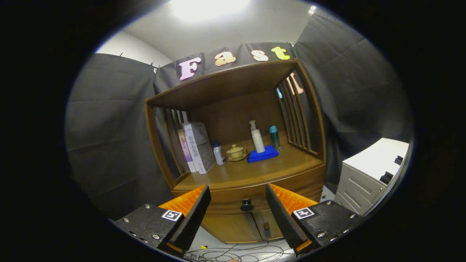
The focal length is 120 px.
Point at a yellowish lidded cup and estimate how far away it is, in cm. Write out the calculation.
Pixel: (236, 153)
Edge pixels: (227, 154), (245, 150)
Apparent size = √((245 − 227)² + (154 − 150)²) = 18 px
Physical size ≈ 8.8 cm
Distance = focal length × physical size / apparent size = 120 × 8.8 / 18 = 58.7 cm
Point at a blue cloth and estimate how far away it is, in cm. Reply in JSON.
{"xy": [263, 154], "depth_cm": 50.8}
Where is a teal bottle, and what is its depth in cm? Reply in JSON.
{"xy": [275, 137], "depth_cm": 54.2}
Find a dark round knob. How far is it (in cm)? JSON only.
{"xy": [246, 205], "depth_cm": 29.4}
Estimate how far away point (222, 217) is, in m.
0.309
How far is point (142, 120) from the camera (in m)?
0.813
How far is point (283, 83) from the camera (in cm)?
46.5
